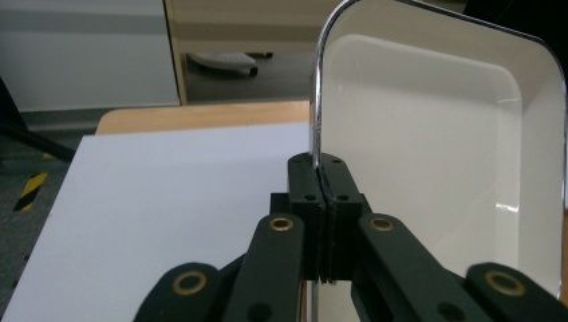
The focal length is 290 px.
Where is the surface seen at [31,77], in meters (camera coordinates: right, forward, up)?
(-1.000, 1.142, 0.329)

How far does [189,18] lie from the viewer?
1.194 metres

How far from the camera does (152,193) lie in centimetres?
29.5

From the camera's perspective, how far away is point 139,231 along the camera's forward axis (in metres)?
0.260

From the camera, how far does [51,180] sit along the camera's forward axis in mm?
1077

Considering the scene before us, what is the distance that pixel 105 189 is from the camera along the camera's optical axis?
291mm

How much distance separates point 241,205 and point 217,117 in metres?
0.194

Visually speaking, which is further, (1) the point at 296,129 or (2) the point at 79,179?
(1) the point at 296,129

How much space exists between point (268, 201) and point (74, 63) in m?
1.256

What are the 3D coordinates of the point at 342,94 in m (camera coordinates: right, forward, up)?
(0.032, 0.157, 0.035)

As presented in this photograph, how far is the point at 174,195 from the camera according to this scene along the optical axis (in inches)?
11.64

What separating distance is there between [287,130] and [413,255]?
34.9cm

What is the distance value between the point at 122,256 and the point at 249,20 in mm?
1231

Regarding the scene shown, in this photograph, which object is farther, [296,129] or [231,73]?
[231,73]

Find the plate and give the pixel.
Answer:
[434,146]

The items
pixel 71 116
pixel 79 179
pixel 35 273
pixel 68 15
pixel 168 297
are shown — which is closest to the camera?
pixel 168 297

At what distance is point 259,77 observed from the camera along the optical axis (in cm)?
185.5

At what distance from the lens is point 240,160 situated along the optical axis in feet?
1.137
